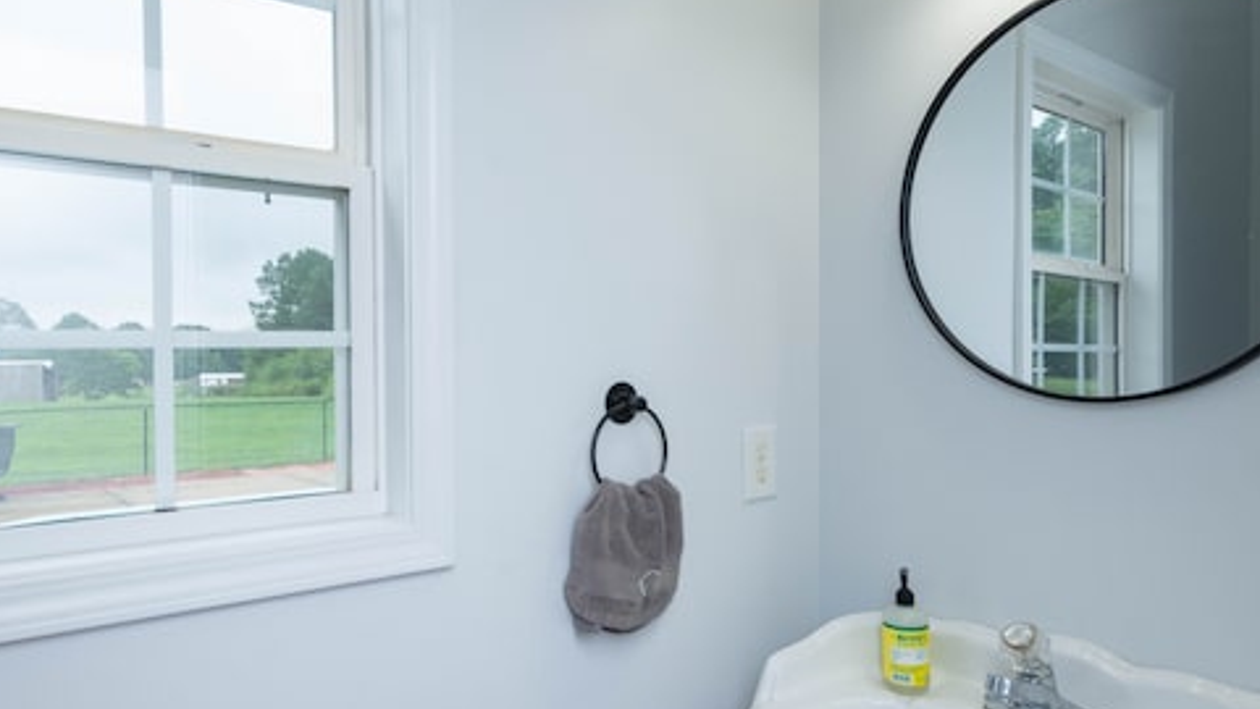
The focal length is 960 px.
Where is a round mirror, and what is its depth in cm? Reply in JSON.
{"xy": [1137, 185], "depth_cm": 133.4}
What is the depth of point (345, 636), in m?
1.208
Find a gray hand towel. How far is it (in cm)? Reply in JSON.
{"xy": [626, 555], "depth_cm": 137.1}
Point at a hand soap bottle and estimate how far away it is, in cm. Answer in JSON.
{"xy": [904, 642], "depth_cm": 143.5}
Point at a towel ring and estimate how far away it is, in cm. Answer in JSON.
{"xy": [626, 416], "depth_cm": 142.8}
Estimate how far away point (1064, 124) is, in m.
1.396
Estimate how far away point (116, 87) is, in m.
1.145
